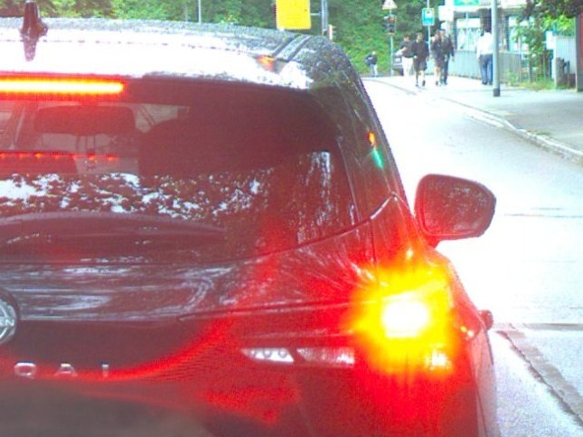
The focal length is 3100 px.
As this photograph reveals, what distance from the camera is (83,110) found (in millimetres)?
5415

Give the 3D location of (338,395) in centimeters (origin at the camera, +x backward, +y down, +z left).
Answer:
(-519, 29, -8)

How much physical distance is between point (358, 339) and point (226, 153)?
0.38 meters

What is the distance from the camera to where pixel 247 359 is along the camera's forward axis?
518 centimetres

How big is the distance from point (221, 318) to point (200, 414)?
17cm

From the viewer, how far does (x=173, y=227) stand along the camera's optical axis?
17.4ft

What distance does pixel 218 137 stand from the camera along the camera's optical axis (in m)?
5.31

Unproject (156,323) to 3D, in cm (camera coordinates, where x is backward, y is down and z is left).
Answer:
(-515, 17, 22)

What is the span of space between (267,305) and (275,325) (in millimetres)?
57

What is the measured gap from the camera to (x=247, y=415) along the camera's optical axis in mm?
5136

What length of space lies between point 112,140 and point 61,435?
1.63 ft

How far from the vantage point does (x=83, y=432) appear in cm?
513

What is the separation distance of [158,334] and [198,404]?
0.43 ft

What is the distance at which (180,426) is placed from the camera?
5.14 m

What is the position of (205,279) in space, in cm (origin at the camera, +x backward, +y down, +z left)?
(-522, 10, 14)

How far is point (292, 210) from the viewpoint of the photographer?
515 centimetres

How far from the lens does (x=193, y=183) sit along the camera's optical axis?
541 centimetres

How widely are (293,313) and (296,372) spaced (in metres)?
0.12
